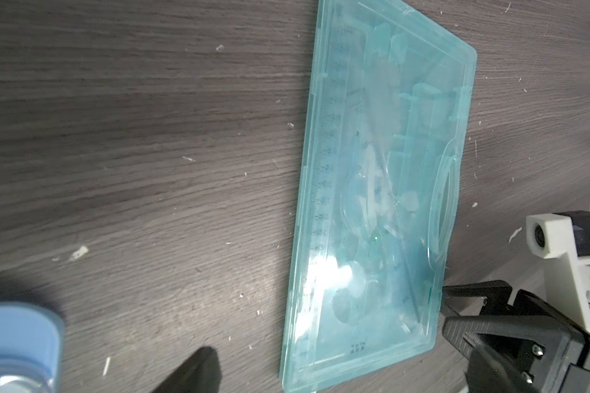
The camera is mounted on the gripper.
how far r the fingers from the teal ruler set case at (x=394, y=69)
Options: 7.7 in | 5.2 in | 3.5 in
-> 7.7 in
